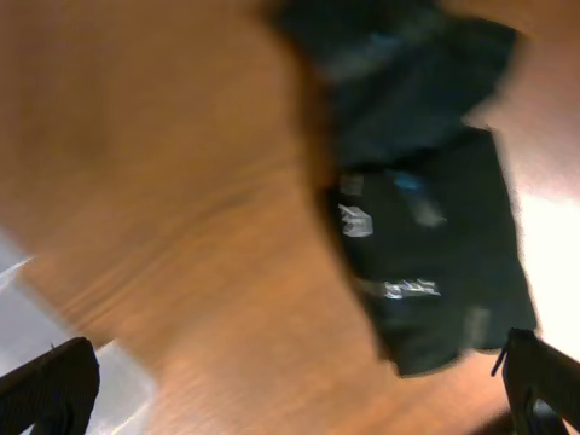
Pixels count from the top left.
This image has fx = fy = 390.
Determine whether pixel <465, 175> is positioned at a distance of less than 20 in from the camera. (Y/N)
Y.
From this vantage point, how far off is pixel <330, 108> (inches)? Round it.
12 in.
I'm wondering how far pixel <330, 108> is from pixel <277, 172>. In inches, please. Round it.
3 in.
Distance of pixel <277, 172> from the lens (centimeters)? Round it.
33 cm.
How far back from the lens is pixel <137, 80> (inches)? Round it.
12 in.
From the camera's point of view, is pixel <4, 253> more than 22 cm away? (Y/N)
Y.
